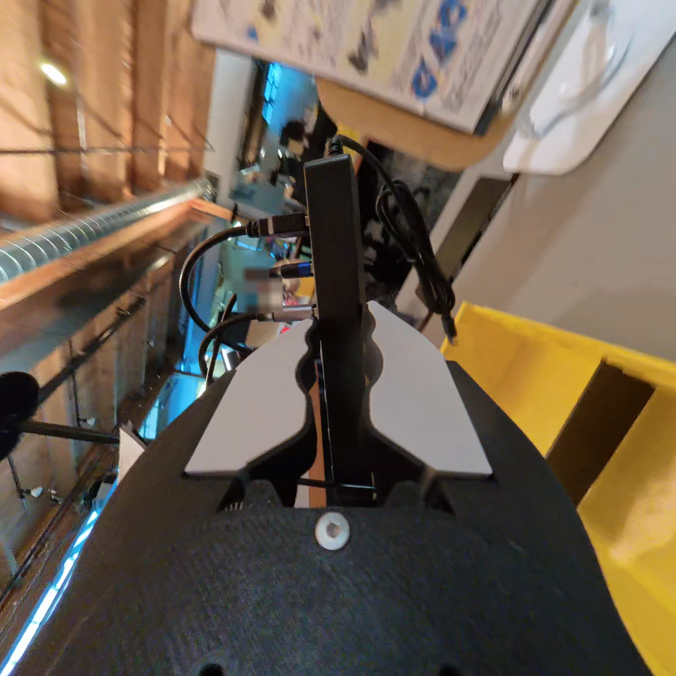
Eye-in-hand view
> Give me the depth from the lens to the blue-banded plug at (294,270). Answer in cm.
Relative to the camera, the blue-banded plug at (294,270) sits at a depth of 14.5 cm.
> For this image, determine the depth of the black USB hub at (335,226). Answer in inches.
The range from the camera to the black USB hub at (335,226) is 5.0 in.
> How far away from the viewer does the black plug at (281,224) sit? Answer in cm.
From the lens, the black plug at (281,224) is about 13.8 cm away.
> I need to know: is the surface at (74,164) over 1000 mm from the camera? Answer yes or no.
Yes.
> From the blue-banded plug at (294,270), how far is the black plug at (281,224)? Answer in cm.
The straight-line distance between the blue-banded plug at (294,270) and the black plug at (281,224) is 2.3 cm.
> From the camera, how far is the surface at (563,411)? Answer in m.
Along the camera's viewing axis, the surface at (563,411) is 0.297 m out.
